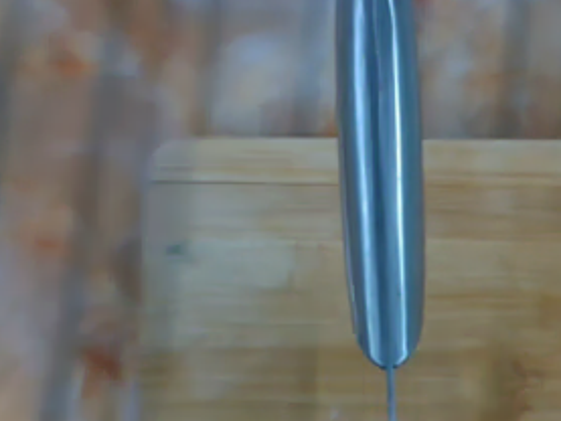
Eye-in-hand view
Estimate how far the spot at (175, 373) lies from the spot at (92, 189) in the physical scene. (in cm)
8.3

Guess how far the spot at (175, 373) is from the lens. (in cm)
33.9

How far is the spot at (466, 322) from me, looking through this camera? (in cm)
32.5

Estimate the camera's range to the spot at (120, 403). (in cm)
35.9

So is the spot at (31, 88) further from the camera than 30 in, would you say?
no

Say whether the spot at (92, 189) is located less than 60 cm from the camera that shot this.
yes

